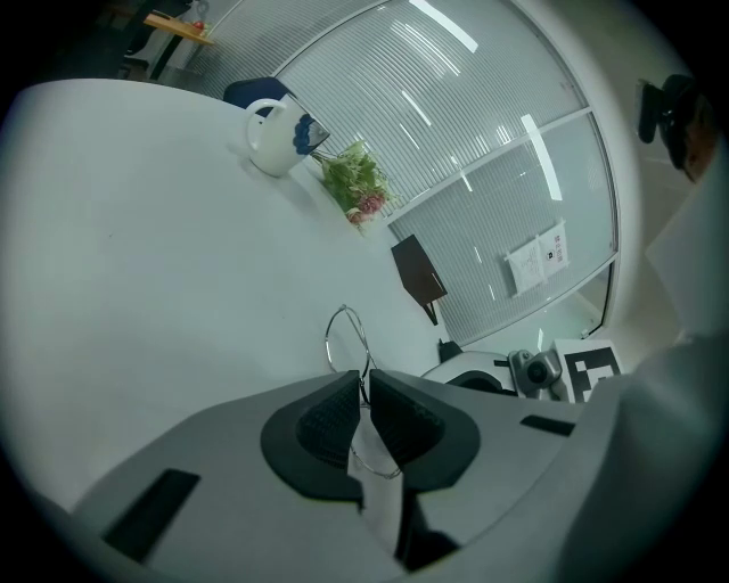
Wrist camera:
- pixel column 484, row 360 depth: 13.1 cm
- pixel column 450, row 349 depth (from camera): 43.3 cm
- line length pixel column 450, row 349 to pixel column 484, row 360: 34.5 cm
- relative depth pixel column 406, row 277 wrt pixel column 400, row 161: -22.2 cm
